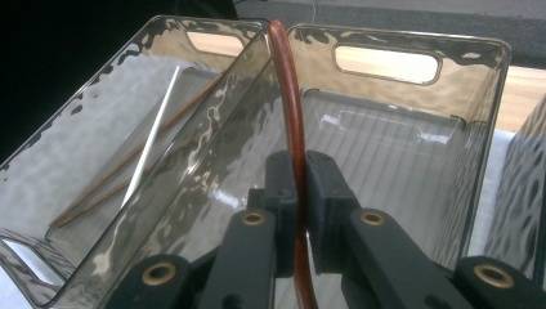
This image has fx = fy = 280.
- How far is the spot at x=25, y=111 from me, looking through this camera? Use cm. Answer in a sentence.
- The distance between the lens and the spot at x=25, y=111 is 39.6 centimeters.
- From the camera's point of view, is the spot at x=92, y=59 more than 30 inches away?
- Nope.
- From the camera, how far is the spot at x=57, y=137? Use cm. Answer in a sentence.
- The range from the camera to the spot at x=57, y=137 is 27.1 centimeters.
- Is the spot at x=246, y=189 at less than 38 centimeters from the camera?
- Yep.
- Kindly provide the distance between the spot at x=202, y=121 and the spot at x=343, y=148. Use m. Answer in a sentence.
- The real-world distance between the spot at x=202, y=121 and the spot at x=343, y=148 is approximately 0.123 meters.
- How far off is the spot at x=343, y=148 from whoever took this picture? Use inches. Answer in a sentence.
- The distance from the camera to the spot at x=343, y=148 is 9.8 inches.
